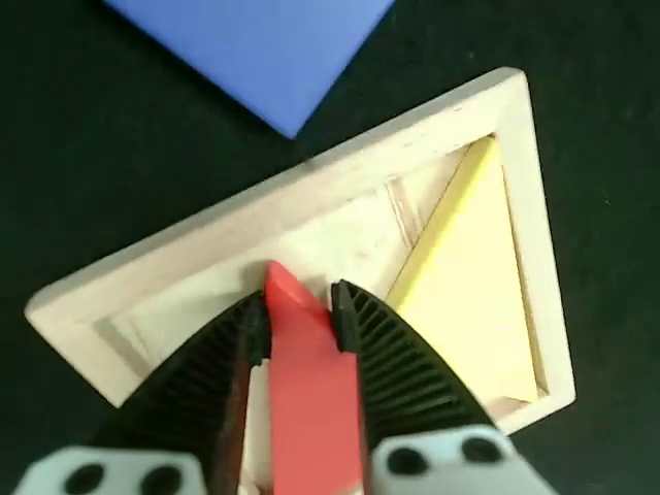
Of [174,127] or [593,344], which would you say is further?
[593,344]

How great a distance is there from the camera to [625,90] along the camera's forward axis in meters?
0.131

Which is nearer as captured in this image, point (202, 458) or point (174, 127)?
point (202, 458)

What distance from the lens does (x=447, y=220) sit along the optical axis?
0.131m

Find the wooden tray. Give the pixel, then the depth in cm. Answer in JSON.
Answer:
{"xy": [340, 175], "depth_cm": 11.4}

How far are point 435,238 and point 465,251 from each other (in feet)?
0.037

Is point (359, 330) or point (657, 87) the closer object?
point (359, 330)

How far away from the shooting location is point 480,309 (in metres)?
0.151

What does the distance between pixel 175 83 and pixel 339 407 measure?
0.104 metres

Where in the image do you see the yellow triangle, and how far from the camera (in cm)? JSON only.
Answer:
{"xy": [469, 278], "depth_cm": 14.3}

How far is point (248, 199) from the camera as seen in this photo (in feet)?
0.371

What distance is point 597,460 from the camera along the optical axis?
8.76 inches

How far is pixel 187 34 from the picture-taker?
0.295ft

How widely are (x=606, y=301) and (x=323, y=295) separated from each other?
10.8cm

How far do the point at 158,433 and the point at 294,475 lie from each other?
8.6 centimetres

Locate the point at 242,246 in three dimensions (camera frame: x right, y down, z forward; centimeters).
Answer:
(-2.0, 0.2, 11.7)

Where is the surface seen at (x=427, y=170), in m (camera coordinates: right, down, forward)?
(0.028, -0.019, 0.127)

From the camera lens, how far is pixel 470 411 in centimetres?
8.7

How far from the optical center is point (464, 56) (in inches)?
4.53
